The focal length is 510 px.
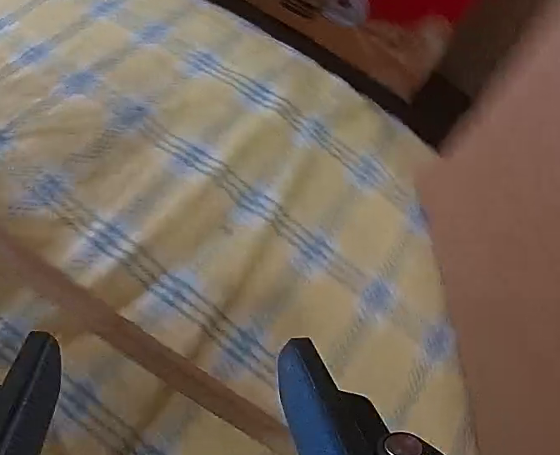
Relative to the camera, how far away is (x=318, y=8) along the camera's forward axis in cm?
51.9

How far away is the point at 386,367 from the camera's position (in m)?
0.172

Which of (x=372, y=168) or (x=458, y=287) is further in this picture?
(x=372, y=168)

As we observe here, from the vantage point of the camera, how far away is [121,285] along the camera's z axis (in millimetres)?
154

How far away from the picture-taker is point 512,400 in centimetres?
15.5

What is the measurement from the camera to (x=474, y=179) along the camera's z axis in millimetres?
181

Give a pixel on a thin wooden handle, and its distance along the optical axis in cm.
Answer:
[57, 277], 14.7 cm

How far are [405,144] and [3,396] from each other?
0.197 metres

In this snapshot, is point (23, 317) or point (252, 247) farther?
point (252, 247)

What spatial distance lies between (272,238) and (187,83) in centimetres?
7.7

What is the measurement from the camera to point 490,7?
1.669 feet

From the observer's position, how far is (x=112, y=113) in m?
0.187

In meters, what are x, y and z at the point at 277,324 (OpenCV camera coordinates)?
(0.000, 0.032, 0.166)

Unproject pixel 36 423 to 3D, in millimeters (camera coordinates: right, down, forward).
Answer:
(-44, 37, 83)

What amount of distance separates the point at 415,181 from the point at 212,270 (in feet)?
0.334

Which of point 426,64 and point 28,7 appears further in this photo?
point 426,64

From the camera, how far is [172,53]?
215 millimetres
